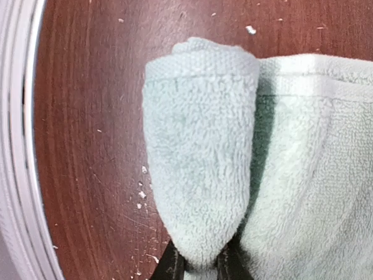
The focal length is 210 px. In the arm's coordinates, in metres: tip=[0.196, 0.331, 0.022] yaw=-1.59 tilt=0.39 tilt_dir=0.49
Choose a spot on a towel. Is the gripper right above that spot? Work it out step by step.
Towel: at (201, 159)
Going straight down, the gripper lands at: (201, 241)
Error right in the picture: about 0.005 m
Error up in the picture: about 0.047 m
Picture right, in the arm's axes = (cos(yaw), sin(yaw)) = (cos(-1.59), sin(-1.59)) = (-0.019, -1.000)
Picture up, in the arm's axes = (-sin(yaw), cos(yaw)) = (1.000, -0.019)
Move = error right * picture right + error up * picture up = 0.005 * (-0.019, -1.000) + 0.047 * (1.000, -0.019) = (0.047, -0.006) m
New position = tip + move = (0.196, 0.331) + (0.047, -0.006) = (0.243, 0.325) m
Distance to move = sqrt(0.047^2 + (-0.006)^2) = 0.047 m
Lined up (within 0.02 m)? 0.047 >= 0.02, so no
